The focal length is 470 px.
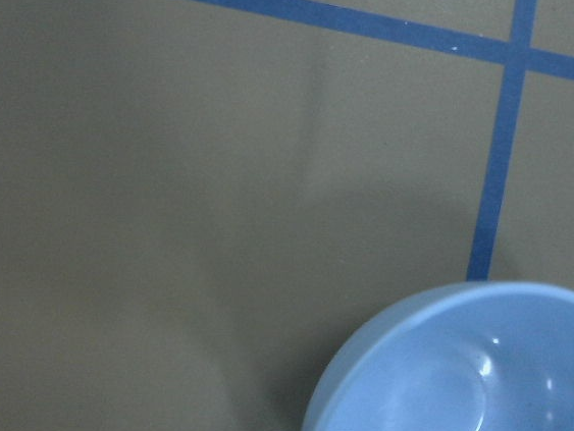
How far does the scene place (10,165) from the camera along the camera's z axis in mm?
184

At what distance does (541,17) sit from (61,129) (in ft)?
0.678

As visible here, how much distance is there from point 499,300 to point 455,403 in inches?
1.98

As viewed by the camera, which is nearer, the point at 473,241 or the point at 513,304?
the point at 513,304

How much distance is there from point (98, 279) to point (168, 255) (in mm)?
30

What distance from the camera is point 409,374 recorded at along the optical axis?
198 mm

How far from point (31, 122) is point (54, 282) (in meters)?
0.064

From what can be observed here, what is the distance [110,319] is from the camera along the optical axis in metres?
0.192

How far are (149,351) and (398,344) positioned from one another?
102mm

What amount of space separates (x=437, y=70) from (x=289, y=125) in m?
0.068

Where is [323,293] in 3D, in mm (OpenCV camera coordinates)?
(16, 33, 201)

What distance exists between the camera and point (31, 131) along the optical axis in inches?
7.25

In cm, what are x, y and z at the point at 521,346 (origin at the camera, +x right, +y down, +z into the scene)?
(9.5, 5.3, 19.4)

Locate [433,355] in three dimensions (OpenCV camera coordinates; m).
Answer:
(0.061, 0.058, 0.198)

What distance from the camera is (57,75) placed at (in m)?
0.184

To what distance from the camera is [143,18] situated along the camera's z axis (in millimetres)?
186

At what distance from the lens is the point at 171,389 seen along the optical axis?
19.7 cm

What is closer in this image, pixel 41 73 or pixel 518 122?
pixel 41 73

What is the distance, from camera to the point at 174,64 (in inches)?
7.42

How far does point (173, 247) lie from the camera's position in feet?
0.633
